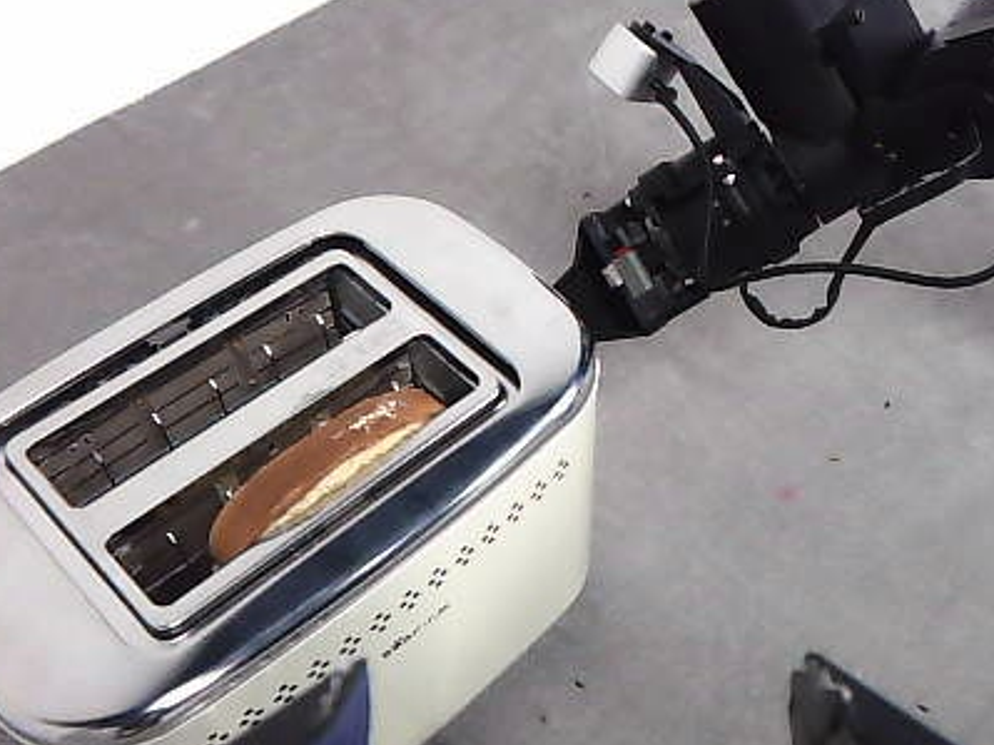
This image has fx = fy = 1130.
the bread near column 357, row 434 length (cm): 10.0
